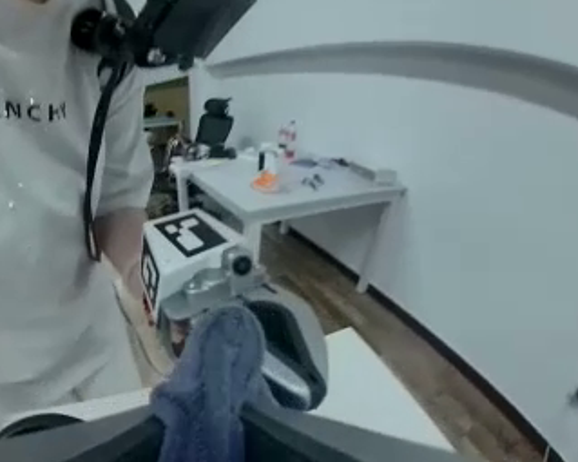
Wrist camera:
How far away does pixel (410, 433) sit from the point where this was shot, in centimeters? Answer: 34.6
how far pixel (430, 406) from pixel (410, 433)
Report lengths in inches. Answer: 45.8
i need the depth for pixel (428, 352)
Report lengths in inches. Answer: 59.5
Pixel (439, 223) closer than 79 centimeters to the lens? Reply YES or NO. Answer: NO
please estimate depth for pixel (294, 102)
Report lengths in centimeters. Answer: 208.9
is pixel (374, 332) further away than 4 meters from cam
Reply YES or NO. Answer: NO
